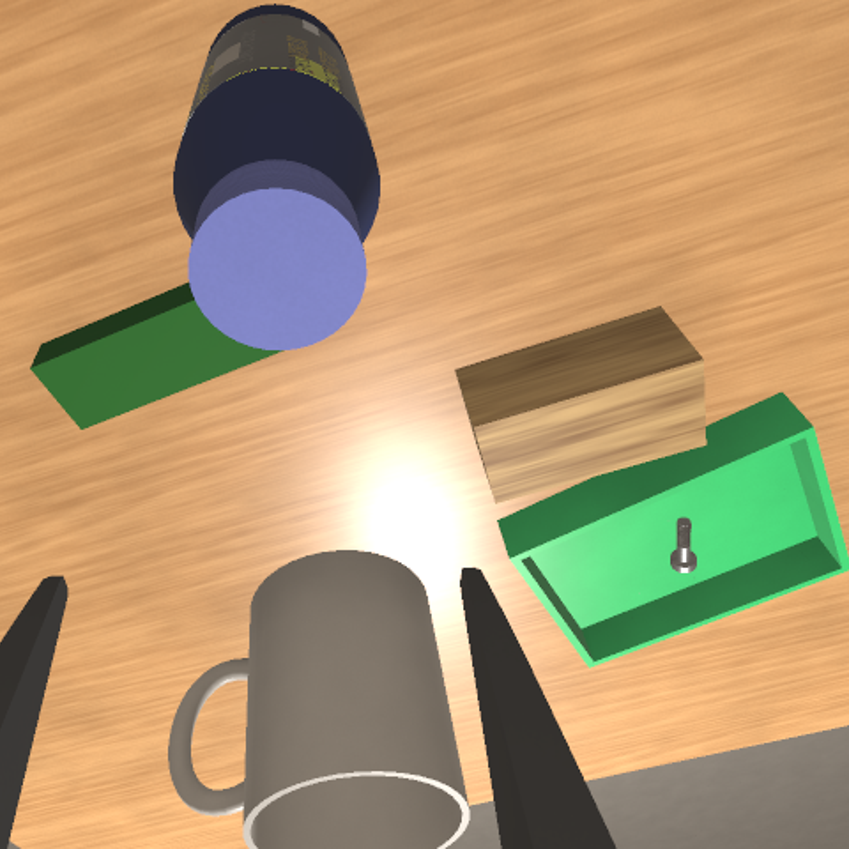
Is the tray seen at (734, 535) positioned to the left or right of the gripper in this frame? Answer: Right
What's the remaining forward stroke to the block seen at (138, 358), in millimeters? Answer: 125 mm
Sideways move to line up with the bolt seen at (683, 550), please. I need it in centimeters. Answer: Right by 17.7 cm
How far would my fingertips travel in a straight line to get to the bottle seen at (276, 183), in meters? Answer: 0.070 m
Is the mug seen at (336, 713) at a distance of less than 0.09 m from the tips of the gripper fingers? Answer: No
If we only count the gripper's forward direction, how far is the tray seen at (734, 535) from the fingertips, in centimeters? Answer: 14.3 cm
